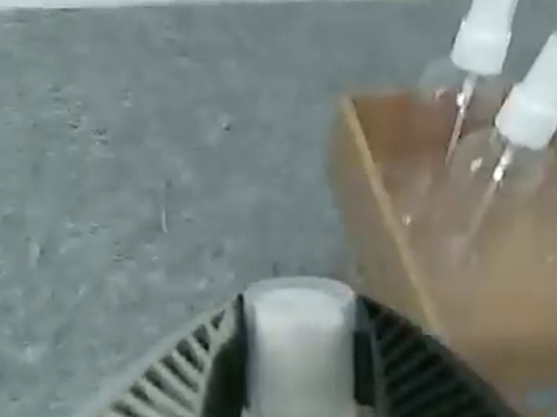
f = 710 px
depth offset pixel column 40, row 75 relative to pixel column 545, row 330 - 0.082 m.
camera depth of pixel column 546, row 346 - 0.288 m.
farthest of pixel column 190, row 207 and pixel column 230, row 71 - Pixel column 230, row 71.
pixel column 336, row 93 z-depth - 0.444 m.
